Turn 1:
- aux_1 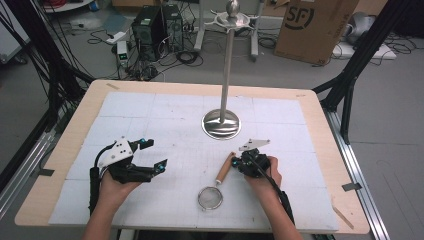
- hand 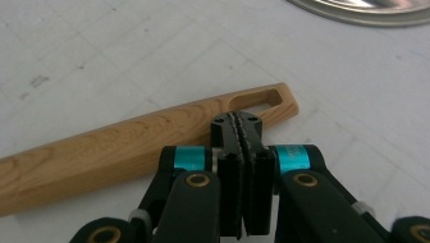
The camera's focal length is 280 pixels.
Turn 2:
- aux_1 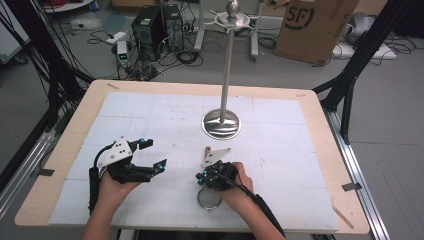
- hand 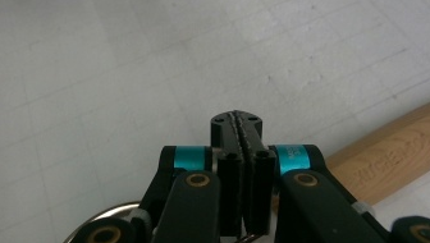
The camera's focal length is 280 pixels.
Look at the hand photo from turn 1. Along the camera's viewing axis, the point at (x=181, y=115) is 10.0 centimetres out.
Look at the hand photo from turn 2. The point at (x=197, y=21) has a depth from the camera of 16.6 centimetres.
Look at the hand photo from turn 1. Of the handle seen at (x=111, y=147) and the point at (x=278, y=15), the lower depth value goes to the handle seen at (x=111, y=147).
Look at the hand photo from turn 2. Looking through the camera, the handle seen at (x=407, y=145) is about 11.7 centimetres away.
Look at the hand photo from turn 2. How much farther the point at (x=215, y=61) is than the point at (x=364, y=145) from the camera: 4.8 centimetres.
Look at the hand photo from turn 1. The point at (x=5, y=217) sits 10.6 centimetres from the camera.
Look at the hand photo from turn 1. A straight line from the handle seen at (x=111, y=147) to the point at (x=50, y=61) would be 7.0 centimetres long.
